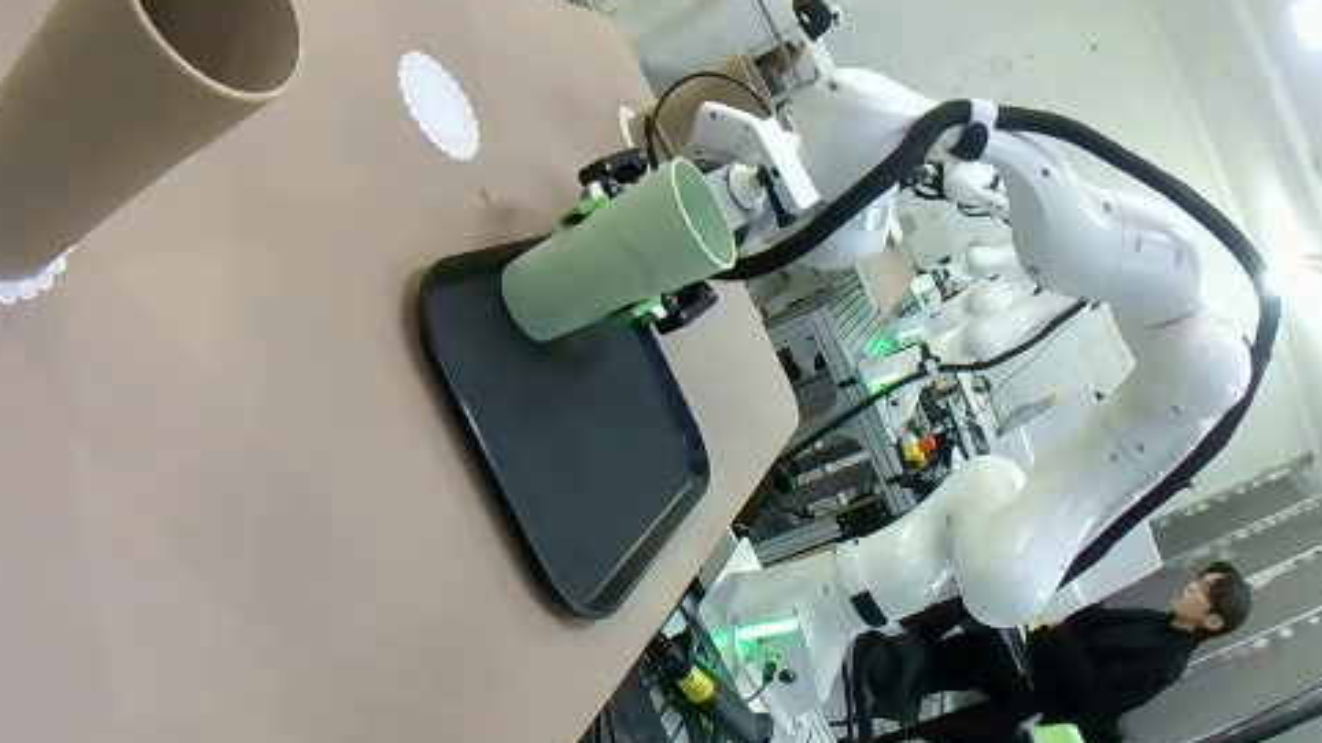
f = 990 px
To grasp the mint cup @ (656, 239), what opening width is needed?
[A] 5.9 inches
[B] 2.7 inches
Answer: B
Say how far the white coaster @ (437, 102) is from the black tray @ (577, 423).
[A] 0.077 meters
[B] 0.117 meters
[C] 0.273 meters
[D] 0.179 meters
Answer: C
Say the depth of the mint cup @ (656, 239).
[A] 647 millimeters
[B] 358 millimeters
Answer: A
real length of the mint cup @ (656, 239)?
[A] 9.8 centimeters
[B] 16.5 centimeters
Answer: B
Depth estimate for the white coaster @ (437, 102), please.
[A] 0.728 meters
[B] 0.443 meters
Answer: A
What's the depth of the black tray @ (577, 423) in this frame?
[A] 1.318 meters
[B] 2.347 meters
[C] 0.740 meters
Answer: C
